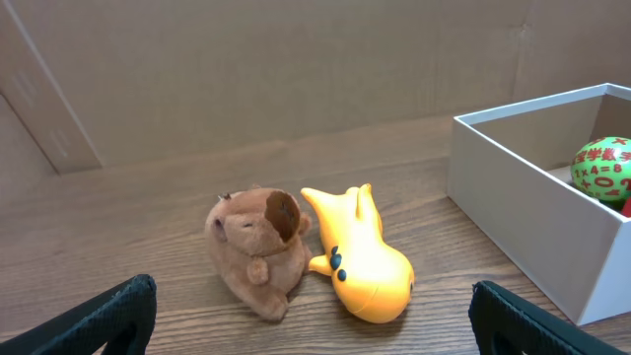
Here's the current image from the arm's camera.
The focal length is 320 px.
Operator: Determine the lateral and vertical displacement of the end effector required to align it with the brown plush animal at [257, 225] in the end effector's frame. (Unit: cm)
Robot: Left: 4.5 cm, down: 6.8 cm
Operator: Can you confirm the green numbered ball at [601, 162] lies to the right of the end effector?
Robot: Yes
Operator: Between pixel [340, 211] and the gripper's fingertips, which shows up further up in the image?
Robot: Pixel [340, 211]
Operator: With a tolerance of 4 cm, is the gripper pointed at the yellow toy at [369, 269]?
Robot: No
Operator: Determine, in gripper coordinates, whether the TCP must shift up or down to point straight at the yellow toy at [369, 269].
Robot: Down
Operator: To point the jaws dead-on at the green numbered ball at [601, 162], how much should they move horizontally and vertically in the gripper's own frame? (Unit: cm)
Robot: Right: 28.0 cm, down: 5.0 cm
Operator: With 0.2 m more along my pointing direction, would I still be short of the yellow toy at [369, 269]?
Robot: No
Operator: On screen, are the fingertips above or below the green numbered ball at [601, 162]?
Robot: Below
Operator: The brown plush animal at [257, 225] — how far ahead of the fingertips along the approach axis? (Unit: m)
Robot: 0.134 m
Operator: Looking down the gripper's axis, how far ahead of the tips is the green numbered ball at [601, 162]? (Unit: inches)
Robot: 8.5 in
